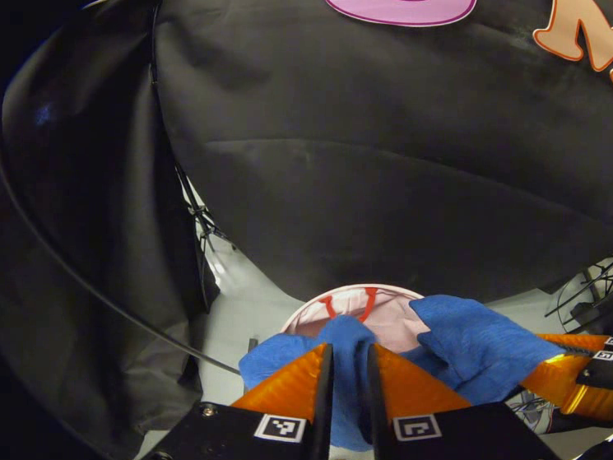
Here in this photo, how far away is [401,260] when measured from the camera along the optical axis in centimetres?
63.4

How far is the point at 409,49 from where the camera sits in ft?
1.000

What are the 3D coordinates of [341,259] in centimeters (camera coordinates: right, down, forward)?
(9.3, 9.0, 69.3)

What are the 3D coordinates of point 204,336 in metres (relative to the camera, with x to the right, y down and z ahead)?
(-0.427, 0.473, 0.927)

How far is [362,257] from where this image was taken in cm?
66.3

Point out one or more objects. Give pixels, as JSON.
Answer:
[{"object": "round pink laundry hamper", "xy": [393, 319]}, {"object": "blue knitted garment", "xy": [467, 344]}]

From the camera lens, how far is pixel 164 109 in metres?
0.498

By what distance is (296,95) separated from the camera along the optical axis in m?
0.423

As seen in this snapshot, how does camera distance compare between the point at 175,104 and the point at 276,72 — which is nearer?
the point at 276,72

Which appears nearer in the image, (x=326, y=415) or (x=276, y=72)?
(x=326, y=415)

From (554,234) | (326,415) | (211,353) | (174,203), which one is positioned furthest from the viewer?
(211,353)

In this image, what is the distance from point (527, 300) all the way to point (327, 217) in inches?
40.42

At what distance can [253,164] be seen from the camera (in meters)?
0.549

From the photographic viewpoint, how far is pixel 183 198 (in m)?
0.682

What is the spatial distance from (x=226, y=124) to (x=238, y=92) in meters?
0.082

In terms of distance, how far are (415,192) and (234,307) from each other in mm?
839

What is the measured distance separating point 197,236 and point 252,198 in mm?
277

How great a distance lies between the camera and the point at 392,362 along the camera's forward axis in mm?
117
